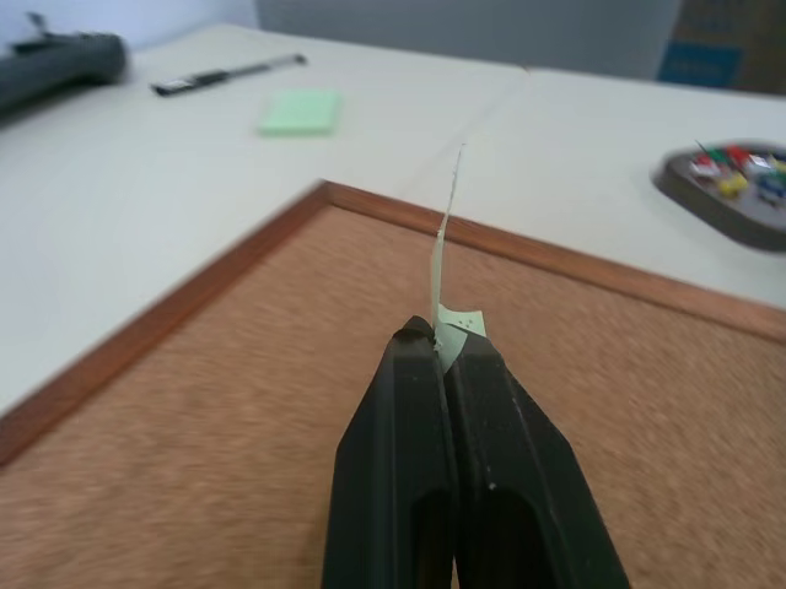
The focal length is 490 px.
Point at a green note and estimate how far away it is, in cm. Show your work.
Location: (299, 113)
Edges: (267, 112), (337, 112)
Size in the image = 337 - 267 = 70 px
Actual size ~ 5.4 cm
Distance from the camera = focal length * actual size / size in the image = 490 * 5.4 / 70 = 37.8 cm
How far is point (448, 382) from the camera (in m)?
0.074
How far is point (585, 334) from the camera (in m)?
0.177
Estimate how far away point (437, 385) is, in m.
0.073
